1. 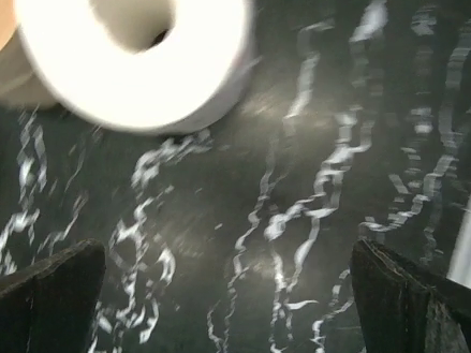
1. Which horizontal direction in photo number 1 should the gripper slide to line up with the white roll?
left
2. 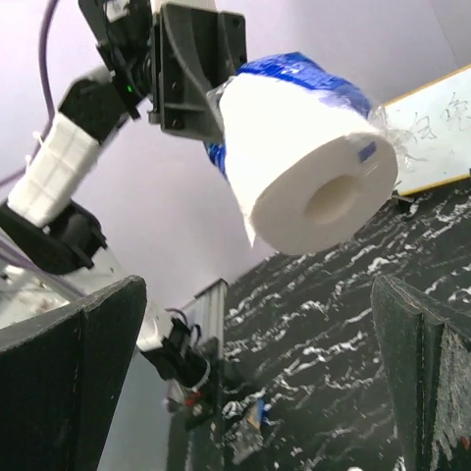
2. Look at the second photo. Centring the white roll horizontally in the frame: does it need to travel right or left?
left
